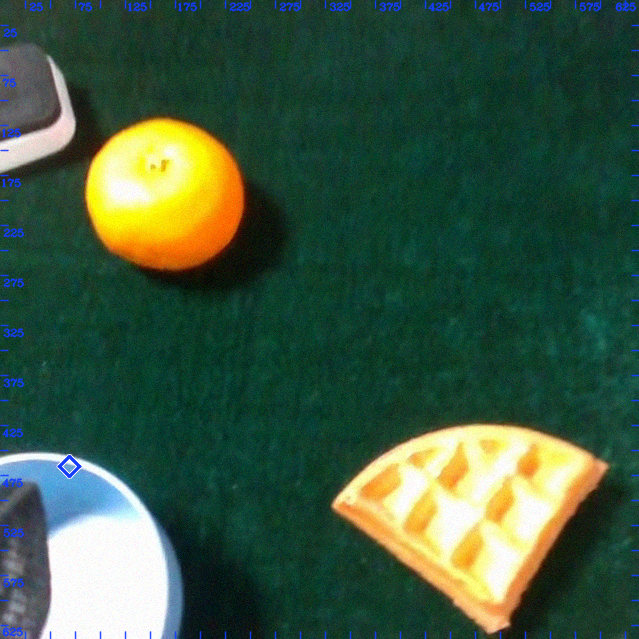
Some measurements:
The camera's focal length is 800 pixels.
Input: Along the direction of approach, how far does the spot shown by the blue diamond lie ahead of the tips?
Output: 180 mm
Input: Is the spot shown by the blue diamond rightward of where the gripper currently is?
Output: no
